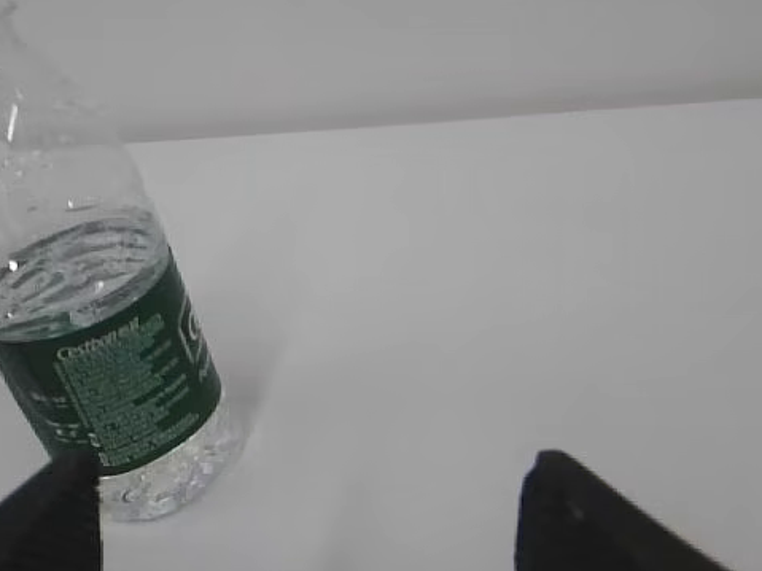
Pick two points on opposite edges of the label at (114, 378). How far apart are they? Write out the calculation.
Physical span ≈ 5.9 cm
Endpoints: (28, 418), (203, 338)
Span in the image = √((203 - 28)² + (418 - 338)²) = 192 px
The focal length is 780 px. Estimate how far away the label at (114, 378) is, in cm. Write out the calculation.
Distance from the camera = focal length × physical span / span in the image = 780 × 5.9 / 192 = 24.0 cm
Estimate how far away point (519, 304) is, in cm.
31.6
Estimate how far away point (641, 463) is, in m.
0.244
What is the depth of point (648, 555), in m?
0.085
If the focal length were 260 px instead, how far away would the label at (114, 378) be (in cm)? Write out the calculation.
Distance from the camera = focal length × physical span / span in the image = 260 × 5.9 / 192 = 8.0 cm
